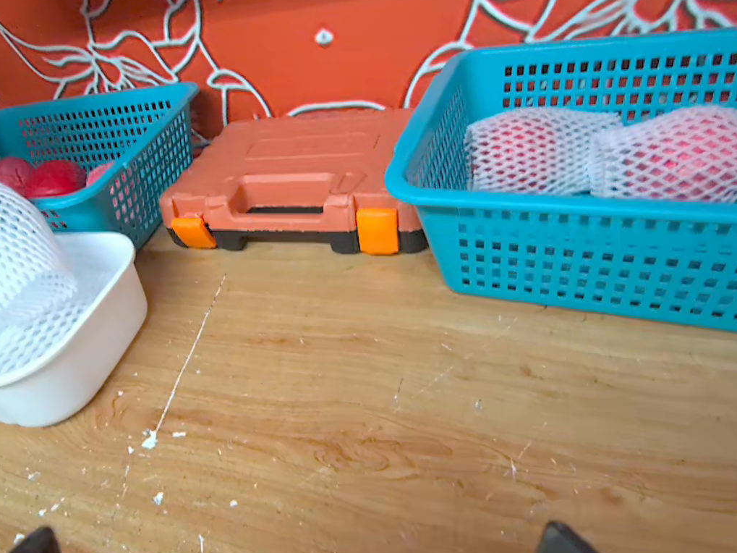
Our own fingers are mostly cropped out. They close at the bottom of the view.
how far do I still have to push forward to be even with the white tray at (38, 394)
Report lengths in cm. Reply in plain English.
About 21.0 cm, forward only.
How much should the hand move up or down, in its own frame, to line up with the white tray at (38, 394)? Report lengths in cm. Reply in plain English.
The gripper should go 13.9 cm down.
